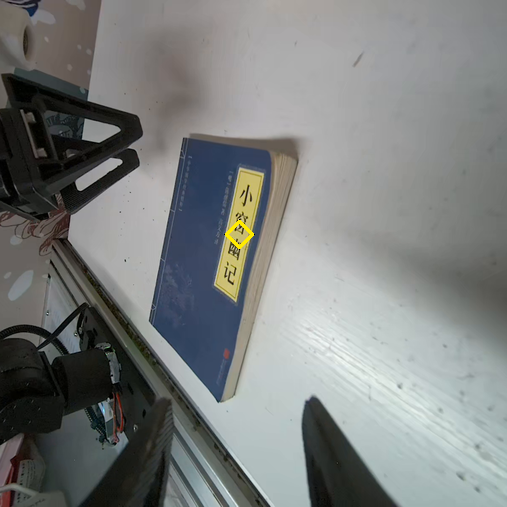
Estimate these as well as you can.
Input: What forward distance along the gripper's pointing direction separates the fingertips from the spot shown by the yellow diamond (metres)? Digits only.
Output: 0.136
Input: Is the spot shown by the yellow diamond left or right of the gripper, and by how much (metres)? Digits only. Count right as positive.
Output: 0.003
